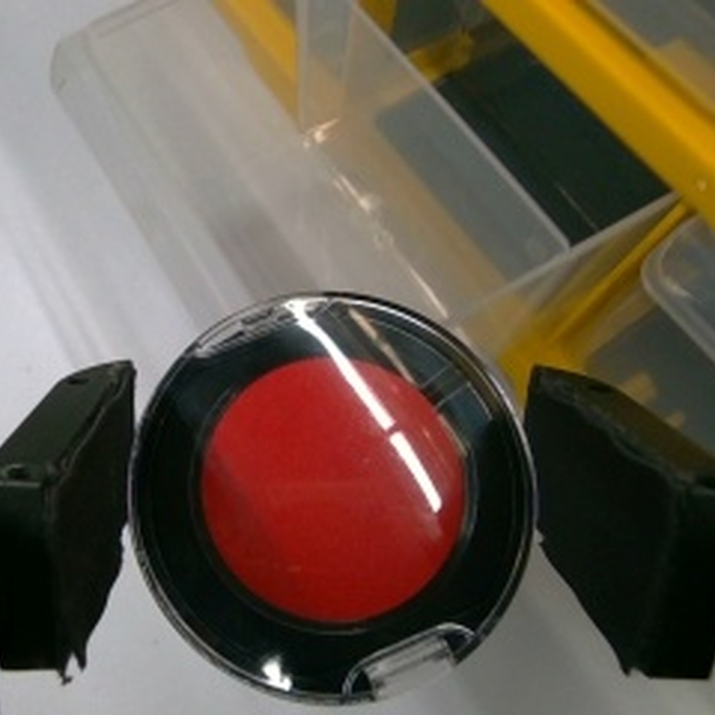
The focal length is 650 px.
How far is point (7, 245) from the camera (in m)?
0.262
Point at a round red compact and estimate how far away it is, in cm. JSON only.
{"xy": [332, 513], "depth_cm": 8.2}
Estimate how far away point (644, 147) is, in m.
0.140
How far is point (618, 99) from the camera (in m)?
0.140
